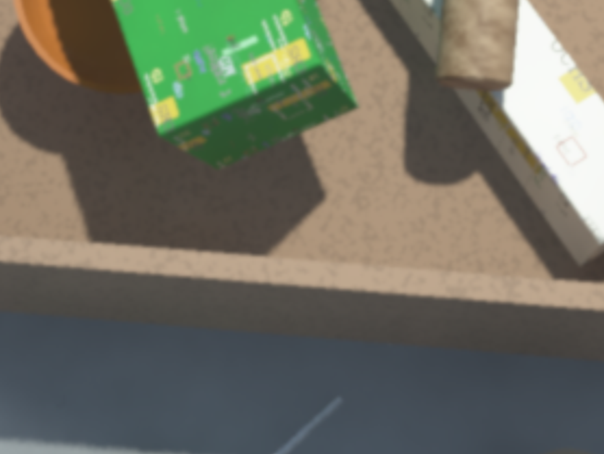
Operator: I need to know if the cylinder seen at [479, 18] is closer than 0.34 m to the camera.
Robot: no
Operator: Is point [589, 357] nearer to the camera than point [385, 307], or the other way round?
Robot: point [385, 307]
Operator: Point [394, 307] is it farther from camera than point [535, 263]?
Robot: no
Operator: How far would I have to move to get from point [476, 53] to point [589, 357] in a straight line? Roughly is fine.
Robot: about 0.14 m
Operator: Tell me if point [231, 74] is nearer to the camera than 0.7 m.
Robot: yes
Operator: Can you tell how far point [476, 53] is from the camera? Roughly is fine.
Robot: about 0.50 m
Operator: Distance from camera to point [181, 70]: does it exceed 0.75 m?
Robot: no
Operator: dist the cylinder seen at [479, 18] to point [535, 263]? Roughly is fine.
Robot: about 0.12 m
